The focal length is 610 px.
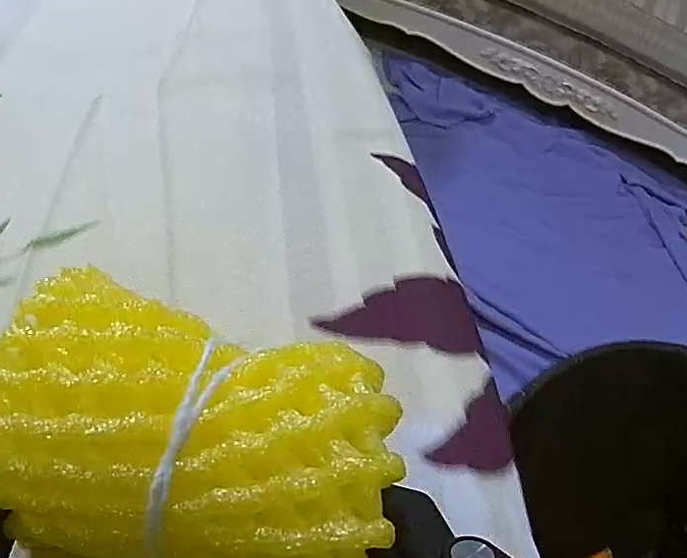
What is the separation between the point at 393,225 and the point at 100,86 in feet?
0.43

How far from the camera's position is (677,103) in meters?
1.37

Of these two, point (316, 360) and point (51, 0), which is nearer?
point (316, 360)

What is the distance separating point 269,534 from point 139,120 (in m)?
0.18

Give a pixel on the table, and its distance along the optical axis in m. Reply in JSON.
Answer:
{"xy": [44, 144], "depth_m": 0.195}

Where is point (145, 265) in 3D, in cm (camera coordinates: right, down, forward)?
(-5.5, -0.4, 16.4)

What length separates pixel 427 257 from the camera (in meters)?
0.19

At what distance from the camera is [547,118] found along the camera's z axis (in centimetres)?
157.1

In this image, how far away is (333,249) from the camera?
18.2 cm

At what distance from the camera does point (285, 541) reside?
7.5cm

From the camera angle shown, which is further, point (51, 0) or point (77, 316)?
point (51, 0)

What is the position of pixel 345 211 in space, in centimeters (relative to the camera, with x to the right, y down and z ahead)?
(0.1, -2.1, 19.4)

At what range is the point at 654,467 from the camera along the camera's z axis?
0.31 metres

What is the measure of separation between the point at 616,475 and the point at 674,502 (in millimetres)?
60

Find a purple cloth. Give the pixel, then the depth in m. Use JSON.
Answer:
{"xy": [549, 204], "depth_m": 1.308}

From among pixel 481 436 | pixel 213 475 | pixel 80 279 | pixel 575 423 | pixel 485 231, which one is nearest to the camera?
pixel 213 475

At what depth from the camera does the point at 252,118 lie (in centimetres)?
22.2

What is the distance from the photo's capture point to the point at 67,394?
8.2cm

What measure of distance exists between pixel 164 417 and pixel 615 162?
165.1cm
